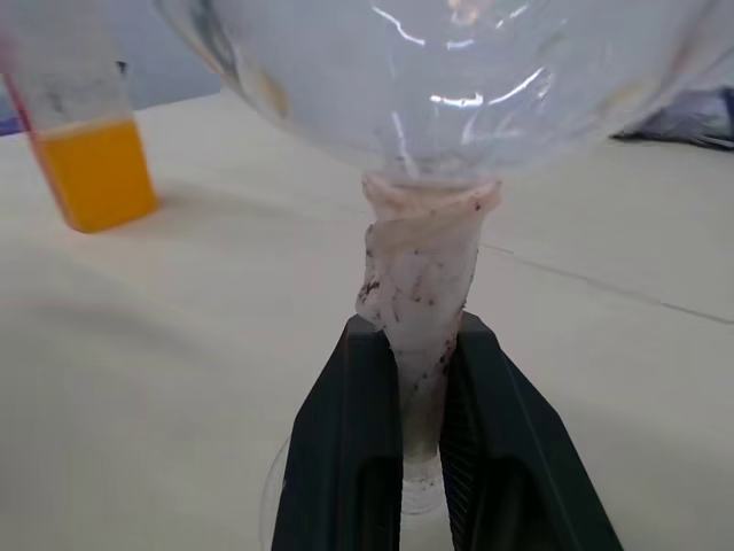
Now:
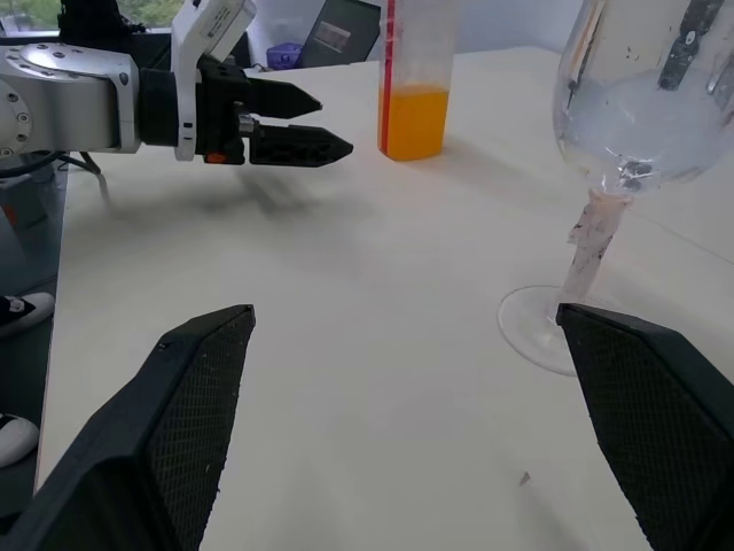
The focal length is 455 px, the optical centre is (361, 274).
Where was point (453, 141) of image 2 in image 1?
[176, 189]
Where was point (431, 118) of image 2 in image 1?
[121, 164]
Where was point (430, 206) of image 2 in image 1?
[121, 284]
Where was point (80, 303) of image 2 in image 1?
out of view
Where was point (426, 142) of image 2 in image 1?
[124, 197]
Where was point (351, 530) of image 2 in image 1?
out of view
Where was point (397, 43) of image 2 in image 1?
[8, 64]
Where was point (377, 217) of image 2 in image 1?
[23, 327]
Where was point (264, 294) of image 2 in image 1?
out of view
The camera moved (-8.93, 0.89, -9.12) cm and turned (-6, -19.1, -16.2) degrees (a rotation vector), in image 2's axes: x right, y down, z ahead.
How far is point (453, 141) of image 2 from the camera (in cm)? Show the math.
Match in image 1: (176, 189)
Lens distortion: small
Without the rotation = (176, 189) rotated by (6, 19.1, 16.2) degrees = (368, 120)
Disparity in x = 368 - 453 = -85 px
Pixels from centre = 368 - 361 = 7 px
Depth = (focal length · move right - pixels from centre · move ahead) / disparity = (455 · (-8.93) - 7 · (-9.12)) / (-85) = (-4063.15 - (-63.84)) / (-85) = -3999.31 / (-85) = 47.1 cm
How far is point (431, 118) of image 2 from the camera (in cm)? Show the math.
Match in image 1: (121, 164)
Lens distortion: small
Without the rotation = (121, 164) rotated by (6, 19.1, 16.2) degrees = (327, 87)
Disparity in x = 327 - 431 = -104 px
Pixels from centre = 327 - 361 = -34 px
Depth = (focal length · move right - pixels from centre · move ahead) / disparity = (455 · (-8.93) - (-34) · (-9.12)) / (-104) = (-4063.15 - 310.08) / (-104) = -4373.23 / (-104) = 42.1 cm
